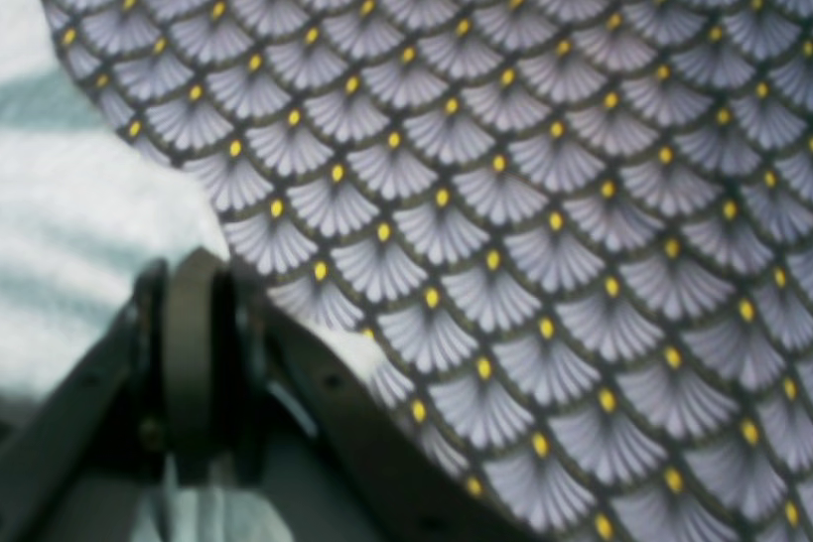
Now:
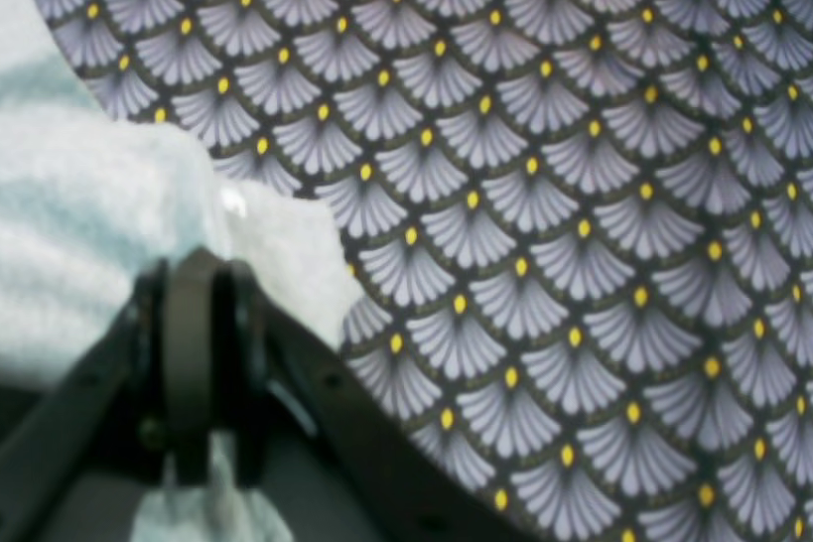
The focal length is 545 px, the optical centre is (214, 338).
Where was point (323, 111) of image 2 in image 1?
[317, 277]
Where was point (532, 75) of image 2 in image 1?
[542, 229]
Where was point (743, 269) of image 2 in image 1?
[785, 448]
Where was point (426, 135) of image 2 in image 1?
[430, 302]
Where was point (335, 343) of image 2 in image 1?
out of view
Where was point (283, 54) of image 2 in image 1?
[272, 212]
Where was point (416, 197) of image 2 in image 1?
[422, 374]
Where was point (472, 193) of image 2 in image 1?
[483, 368]
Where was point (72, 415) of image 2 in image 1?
on the gripper
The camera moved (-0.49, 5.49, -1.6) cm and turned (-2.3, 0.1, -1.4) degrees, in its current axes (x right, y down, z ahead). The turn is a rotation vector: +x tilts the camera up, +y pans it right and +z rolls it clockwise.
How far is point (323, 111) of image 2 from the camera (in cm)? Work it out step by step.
Match in image 1: (317, 277)
Lens distortion: small
Without the rotation = (317, 277) rotated by (2.3, -0.1, 1.4) degrees = (318, 257)
Shift in y = 257 - 111 = 146 px
Pixels from centre = 257 - 338 = -81 px
Depth = (focal length · move down - pixels from centre · move ahead) / shift = (545 · 5.49 - (-81) · (-1.6)) / 146 = (2992.05 - 129.6) / 146 = 2862.45 / 146 = 19.6 cm
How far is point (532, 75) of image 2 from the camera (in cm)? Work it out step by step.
Match in image 1: (542, 229)
Lens distortion: small
Without the rotation = (542, 229) rotated by (2.3, -0.1, 1.4) degrees = (546, 214)
Shift in y = 214 - 75 = 139 px
Pixels from centre = 214 - 338 = -124 px
Depth = (focal length · move down - pixels from centre · move ahead) / shift = (545 · 5.49 - (-124) · (-1.6)) / 139 = (2992.05 - 198.4) / 139 = 2793.65 / 139 = 20.1 cm
